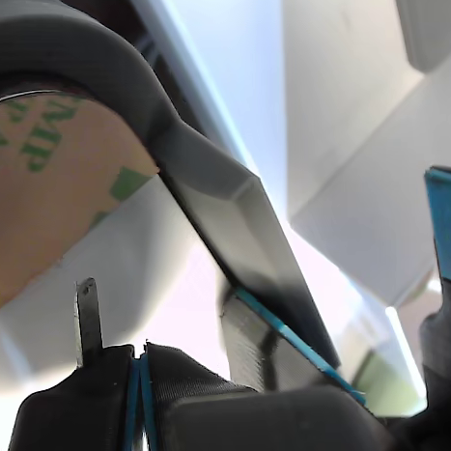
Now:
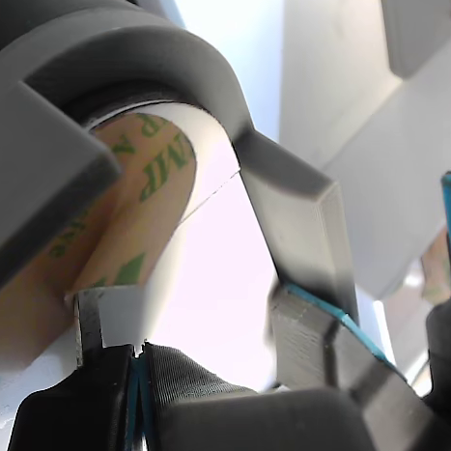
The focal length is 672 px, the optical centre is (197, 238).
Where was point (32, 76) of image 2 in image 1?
out of view
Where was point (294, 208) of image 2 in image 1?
[214, 206]
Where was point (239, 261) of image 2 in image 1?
[171, 262]
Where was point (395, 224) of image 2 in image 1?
[411, 226]
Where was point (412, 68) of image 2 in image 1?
[433, 61]
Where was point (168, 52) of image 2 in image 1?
[56, 41]
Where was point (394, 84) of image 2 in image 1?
[415, 78]
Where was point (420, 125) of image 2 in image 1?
[441, 122]
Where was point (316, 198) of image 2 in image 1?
[231, 195]
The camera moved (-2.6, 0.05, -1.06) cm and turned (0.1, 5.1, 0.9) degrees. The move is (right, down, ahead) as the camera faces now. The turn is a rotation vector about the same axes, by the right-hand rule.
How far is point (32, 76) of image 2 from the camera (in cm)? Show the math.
Match in image 1: out of view, so can't triangulate
Depth ≈ 9.0 cm
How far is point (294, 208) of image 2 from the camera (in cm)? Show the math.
Match in image 1: (214, 206)
Lens distortion: small
Without the rotation = (214, 206) rotated by (-0.1, -5.1, -0.9) degrees = (154, 207)
Disparity in x = 154 - 294 = -140 px
Pixels from centre = 154 - 197 = -43 px
Depth = (focal length · move right - pixels from centre · move ahead) / disparity = (672 · (-2.6) - (-43) · (-1.06)) / (-140) = (-1747.2 - 45.58) / (-140) = -1792.78 / (-140) = 12.8 cm
